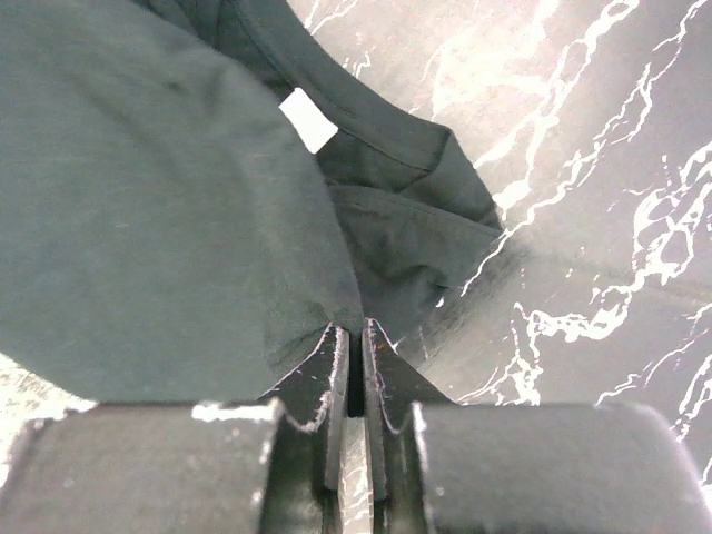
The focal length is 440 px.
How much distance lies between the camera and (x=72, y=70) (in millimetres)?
183

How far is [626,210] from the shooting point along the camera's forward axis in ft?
0.901

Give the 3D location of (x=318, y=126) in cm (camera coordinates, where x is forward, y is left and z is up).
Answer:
(24.9, 2.4, 8.3)

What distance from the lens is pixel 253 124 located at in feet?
0.549

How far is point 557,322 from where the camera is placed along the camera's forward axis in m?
0.282

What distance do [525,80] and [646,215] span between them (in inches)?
4.57

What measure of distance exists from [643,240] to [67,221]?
0.329 meters

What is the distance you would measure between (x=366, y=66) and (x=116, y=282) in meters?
0.181

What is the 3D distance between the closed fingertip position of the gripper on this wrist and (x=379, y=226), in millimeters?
109

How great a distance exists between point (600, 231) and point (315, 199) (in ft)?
0.675

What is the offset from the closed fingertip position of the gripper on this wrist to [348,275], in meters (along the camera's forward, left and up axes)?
(0.000, 0.002, 0.018)

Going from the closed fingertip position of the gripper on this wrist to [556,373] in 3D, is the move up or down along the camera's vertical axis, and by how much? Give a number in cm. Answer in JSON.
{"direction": "down", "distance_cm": 4.8}

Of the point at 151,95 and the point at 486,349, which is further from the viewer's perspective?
the point at 486,349

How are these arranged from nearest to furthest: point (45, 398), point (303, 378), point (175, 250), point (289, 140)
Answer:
1. point (303, 378)
2. point (289, 140)
3. point (175, 250)
4. point (45, 398)

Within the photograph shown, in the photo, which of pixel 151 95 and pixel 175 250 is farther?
pixel 175 250

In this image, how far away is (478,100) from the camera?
26.0cm

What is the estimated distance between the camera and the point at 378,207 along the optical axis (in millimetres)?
246

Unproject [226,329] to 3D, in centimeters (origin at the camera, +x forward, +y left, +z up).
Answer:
(21.8, 6.7, -2.9)

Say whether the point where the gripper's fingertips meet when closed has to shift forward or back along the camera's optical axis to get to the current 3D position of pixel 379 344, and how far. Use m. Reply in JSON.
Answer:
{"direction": "back", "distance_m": 0.032}

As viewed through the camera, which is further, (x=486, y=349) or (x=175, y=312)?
(x=486, y=349)

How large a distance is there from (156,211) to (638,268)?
28.8cm

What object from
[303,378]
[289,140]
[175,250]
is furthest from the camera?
[175,250]

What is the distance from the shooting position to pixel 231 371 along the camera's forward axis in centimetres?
22.4

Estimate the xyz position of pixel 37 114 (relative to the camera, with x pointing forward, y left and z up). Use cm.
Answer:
(18.8, 14.1, 6.9)

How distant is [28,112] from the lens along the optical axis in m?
0.188

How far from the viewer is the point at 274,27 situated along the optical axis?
0.244 metres

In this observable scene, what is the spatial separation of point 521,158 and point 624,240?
0.286 ft
